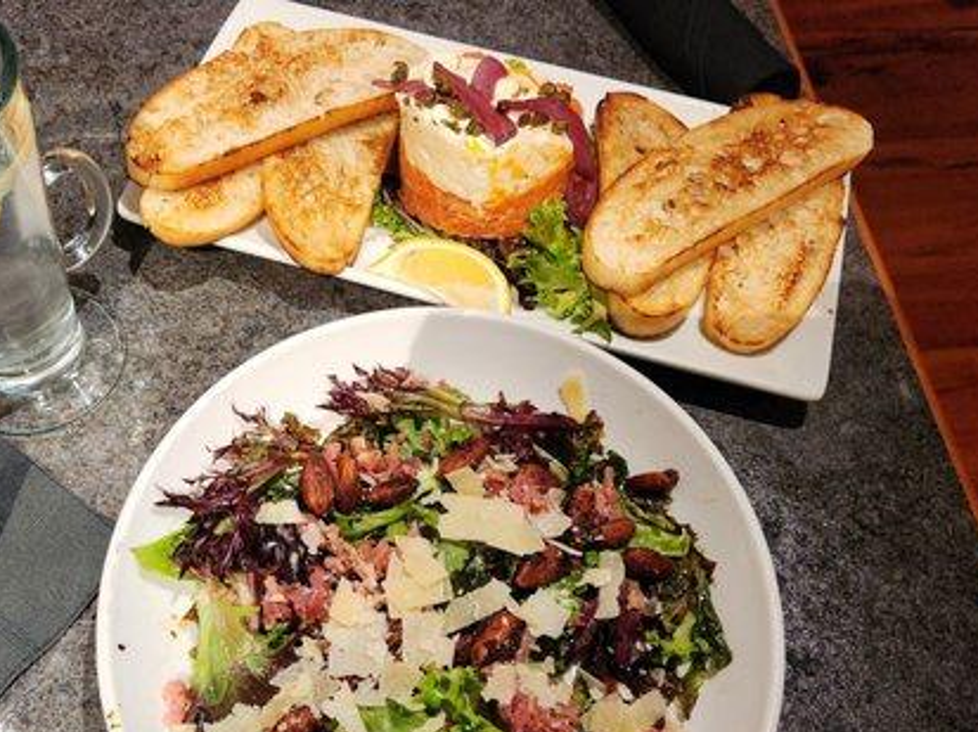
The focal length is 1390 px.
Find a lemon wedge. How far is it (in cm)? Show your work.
Position in the image: (448, 273)
Endpoints: (382, 257), (512, 294)
Size in the image = sqrt((512 - 382)^2 + (294 - 257)^2) = 135 px
True size ≈ 5.7 cm
Distance from the camera = focal length * true size / size in the image = 1390 * 5.7 / 135 = 58.7 cm
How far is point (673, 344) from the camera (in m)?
0.565
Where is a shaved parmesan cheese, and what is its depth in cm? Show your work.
Position in the image: (489, 524)
Endpoints: (441, 503), (543, 541)
Size in the image = sqrt((543 - 441)^2 + (541 - 503)^2) = 109 px
True size ≈ 3.7 cm
Distance from the camera = focal length * true size / size in the image = 1390 * 3.7 / 109 = 47.2 cm
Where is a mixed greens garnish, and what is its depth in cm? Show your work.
Position in the image: (526, 261)
Endpoints: (377, 195), (607, 306)
Size in the image = sqrt((607 - 377)^2 + (306 - 195)^2) = 255 px
True size ≈ 10.8 cm
Distance from the camera = focal length * true size / size in the image = 1390 * 10.8 / 255 = 58.9 cm
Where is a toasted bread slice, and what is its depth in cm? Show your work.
Position in the image: (261, 100)
Endpoints: (126, 155), (410, 43)
Size in the image = sqrt((410 - 126)^2 + (155 - 43)^2) = 305 px
True size ≈ 13.3 cm
Distance from the camera = focal length * true size / size in the image = 1390 * 13.3 / 305 = 60.6 cm
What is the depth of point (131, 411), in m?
0.561
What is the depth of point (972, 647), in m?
0.522
